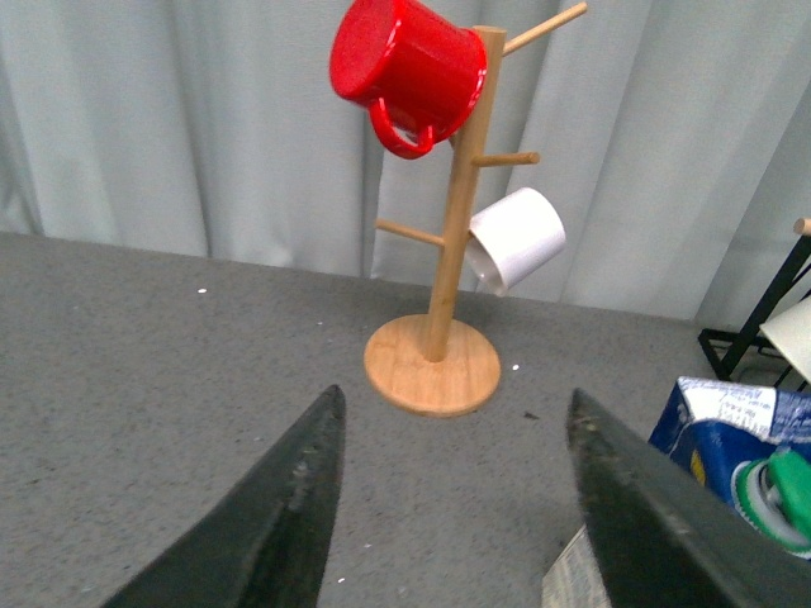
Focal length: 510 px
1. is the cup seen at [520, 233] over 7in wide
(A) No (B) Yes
(A) No
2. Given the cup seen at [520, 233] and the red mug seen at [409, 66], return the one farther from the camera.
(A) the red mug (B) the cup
(B) the cup
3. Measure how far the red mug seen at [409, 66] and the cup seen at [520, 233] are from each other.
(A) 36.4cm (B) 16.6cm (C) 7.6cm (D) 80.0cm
(B) 16.6cm
